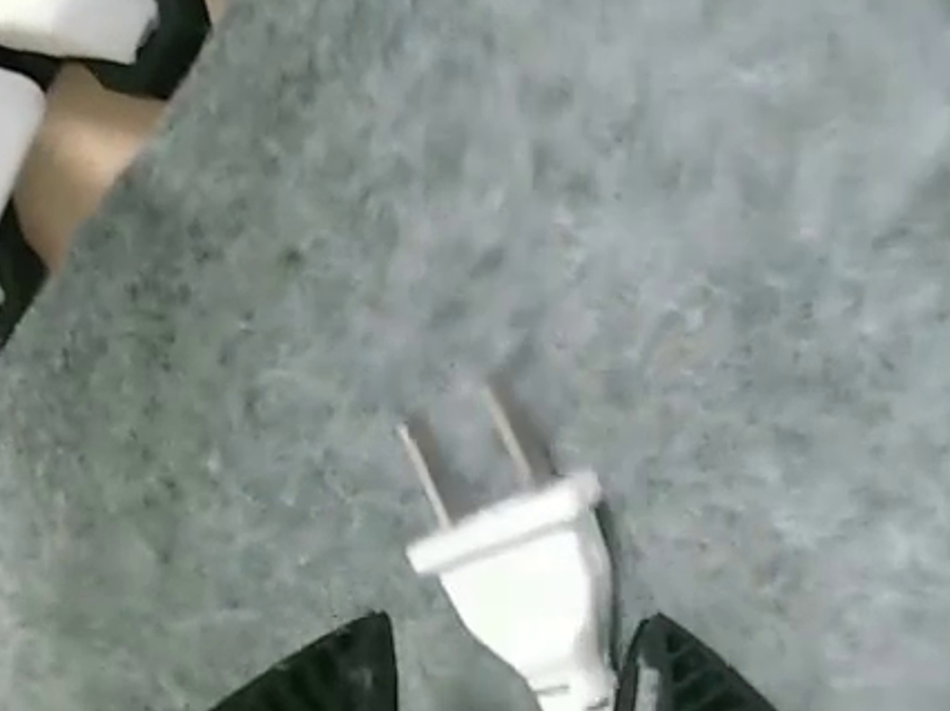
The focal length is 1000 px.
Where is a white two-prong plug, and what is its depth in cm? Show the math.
Location: (520, 565)
Edge pixels: (454, 604), (610, 582)
Size in pixels = √((610 − 454)² + (604 − 582)²) = 158 px
Real size ≈ 2.1 cm
Distance = focal length × real size ÷ size in pixels = 1000 × 2.1 ÷ 158 = 13.3 cm
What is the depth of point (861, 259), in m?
0.110
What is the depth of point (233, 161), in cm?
14.3
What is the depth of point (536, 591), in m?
0.127
